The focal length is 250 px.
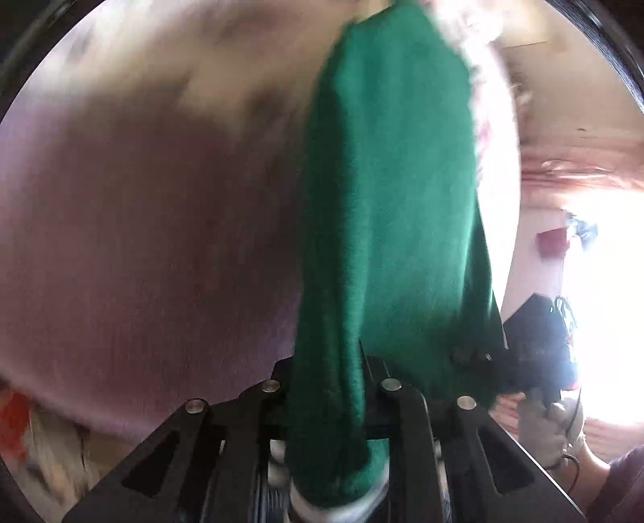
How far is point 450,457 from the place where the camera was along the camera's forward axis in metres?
0.05

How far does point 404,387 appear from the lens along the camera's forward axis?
0.08 m

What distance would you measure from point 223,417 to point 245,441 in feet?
0.05

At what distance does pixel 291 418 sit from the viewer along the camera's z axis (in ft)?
0.24

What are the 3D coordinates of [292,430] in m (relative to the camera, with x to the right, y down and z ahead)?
(-0.011, 0.053, 0.069)

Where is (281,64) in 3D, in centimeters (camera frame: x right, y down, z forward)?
(-3.9, -19.1, 16.4)

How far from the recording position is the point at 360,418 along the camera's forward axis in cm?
6.9

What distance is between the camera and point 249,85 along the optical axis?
15.6 centimetres

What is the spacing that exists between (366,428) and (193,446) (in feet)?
0.17

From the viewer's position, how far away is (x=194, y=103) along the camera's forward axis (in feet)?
0.45

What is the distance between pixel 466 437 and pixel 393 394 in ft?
0.10

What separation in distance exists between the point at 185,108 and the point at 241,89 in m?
0.05

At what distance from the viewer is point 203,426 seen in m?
0.06

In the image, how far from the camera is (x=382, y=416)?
6.8cm

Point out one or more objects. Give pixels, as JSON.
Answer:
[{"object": "dark green sweater", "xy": [395, 193]}]

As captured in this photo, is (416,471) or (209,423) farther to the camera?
(209,423)
